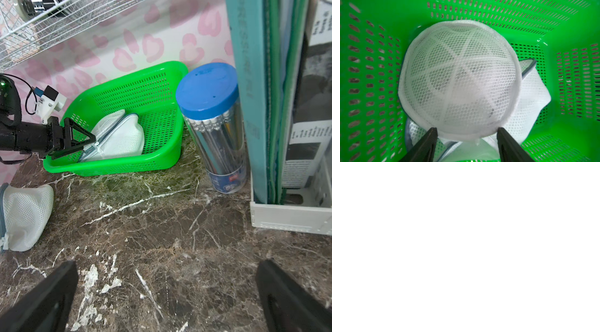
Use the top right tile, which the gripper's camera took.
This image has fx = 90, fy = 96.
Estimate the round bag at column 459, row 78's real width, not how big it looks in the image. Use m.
About 0.141 m across.
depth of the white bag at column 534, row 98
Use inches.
The camera is 5.0 in from the white bag at column 534, row 98.
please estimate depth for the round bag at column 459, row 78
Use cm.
That's 9.4 cm.
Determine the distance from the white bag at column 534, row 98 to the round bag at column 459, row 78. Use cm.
Straight line: 10.9 cm.
